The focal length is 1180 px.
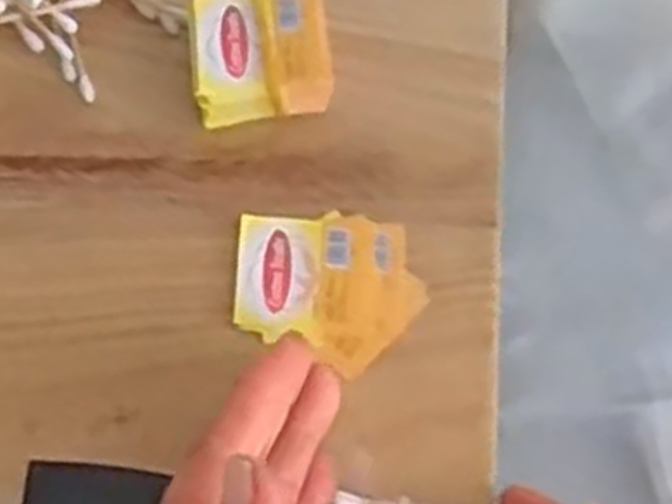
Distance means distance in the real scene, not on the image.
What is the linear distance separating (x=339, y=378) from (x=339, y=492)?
0.114 feet

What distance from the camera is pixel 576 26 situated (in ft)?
1.55

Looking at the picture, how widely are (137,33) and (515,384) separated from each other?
0.619 feet

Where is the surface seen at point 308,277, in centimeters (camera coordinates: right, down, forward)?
(-1.0, 0.8, 39.8)

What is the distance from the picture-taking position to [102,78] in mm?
423

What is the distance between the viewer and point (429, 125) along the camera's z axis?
0.42m

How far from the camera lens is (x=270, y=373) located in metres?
0.35

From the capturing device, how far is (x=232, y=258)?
40.0 centimetres

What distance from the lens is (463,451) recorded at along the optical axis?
0.38 meters

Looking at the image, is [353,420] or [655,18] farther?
[655,18]

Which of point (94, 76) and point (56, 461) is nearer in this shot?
point (56, 461)

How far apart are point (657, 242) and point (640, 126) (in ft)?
0.15

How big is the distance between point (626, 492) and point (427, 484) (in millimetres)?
84

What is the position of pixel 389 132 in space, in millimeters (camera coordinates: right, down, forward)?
(19, -43, 424)

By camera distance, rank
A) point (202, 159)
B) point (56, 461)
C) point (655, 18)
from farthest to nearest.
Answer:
point (655, 18) → point (202, 159) → point (56, 461)

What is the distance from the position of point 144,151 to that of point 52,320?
0.227 feet

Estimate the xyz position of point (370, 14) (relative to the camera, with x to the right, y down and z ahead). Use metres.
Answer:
(0.013, -0.089, 0.443)

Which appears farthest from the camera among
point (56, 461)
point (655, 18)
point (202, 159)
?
point (655, 18)

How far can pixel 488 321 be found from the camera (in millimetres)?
397

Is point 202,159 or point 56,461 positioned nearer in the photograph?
point 56,461

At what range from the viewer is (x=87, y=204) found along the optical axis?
39.9cm

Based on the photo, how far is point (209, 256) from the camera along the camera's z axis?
1.312ft

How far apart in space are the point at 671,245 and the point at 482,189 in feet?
0.30
